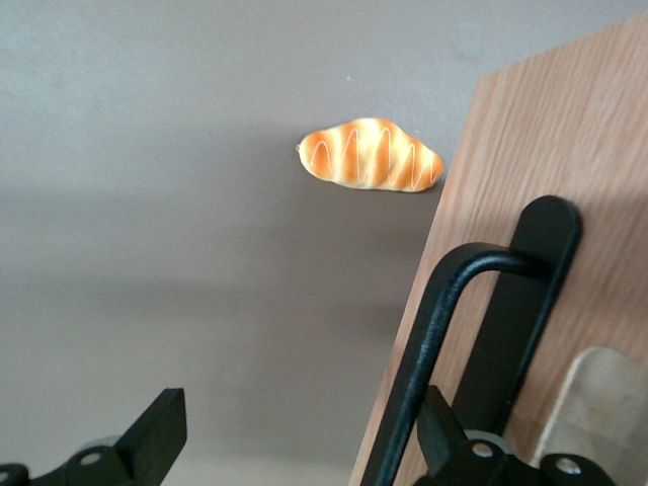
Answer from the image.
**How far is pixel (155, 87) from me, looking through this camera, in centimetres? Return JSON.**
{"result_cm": 33.6}

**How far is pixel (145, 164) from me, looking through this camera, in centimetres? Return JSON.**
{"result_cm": 35.0}

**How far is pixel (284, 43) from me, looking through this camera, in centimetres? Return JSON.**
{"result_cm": 34.0}

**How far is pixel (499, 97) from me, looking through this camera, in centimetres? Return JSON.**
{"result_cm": 18.1}

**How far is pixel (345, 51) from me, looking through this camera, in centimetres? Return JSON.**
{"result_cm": 34.8}

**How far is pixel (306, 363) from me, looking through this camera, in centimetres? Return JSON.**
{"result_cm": 41.6}

